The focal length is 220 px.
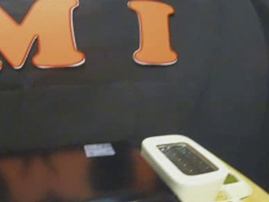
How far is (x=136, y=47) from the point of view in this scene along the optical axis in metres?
0.737

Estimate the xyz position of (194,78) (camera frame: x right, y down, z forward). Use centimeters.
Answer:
(22.8, -10.3, 82.5)

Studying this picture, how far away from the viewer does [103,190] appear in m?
0.313

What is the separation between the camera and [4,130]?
25.28 inches

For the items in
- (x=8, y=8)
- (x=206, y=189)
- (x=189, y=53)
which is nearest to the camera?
(x=206, y=189)

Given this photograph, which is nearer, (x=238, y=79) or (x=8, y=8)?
(x=8, y=8)

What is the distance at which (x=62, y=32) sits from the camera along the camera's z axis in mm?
651

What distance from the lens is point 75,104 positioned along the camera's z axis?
2.309 ft

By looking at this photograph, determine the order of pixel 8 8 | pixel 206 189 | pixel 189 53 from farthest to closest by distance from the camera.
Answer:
pixel 189 53 > pixel 8 8 > pixel 206 189

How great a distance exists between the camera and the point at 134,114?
0.774m

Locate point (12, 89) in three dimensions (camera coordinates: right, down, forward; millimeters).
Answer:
(-374, -54, 632)

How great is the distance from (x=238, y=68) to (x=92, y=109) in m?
0.645

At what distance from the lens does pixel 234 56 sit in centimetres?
87.6

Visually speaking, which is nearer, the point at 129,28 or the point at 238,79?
the point at 129,28

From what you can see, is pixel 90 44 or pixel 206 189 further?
pixel 90 44

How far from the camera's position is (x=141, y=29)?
2.407ft

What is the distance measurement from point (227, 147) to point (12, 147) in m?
0.880

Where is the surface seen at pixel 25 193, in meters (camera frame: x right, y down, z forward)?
(-0.157, 0.159, 0.278)

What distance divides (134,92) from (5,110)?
43.3cm

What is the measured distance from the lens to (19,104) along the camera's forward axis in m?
0.647

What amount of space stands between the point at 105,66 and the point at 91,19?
182mm

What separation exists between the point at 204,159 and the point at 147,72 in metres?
0.386

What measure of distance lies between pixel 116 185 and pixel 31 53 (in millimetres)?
527
